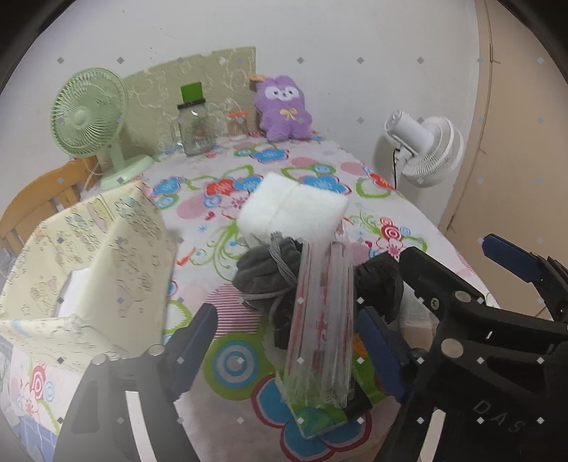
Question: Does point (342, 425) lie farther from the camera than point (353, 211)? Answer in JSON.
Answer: {"value": false}

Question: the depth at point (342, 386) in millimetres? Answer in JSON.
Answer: {"value_mm": 95}

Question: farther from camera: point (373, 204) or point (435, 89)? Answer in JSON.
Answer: {"value": "point (435, 89)"}

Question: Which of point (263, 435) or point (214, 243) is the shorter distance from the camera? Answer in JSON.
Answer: {"value": "point (263, 435)"}

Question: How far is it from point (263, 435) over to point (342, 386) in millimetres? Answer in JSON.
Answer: {"value_mm": 72}

